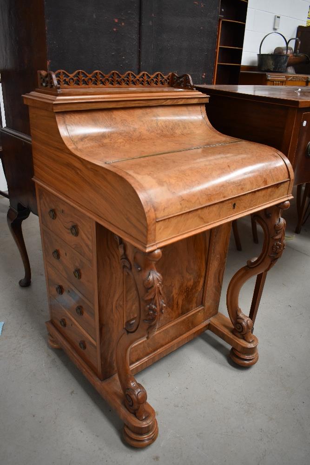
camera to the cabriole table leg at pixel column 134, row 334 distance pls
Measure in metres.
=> About 1.42 m.
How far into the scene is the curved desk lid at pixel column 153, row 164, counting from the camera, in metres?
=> About 1.31 m.
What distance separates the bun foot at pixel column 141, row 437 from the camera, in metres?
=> About 1.52 m.
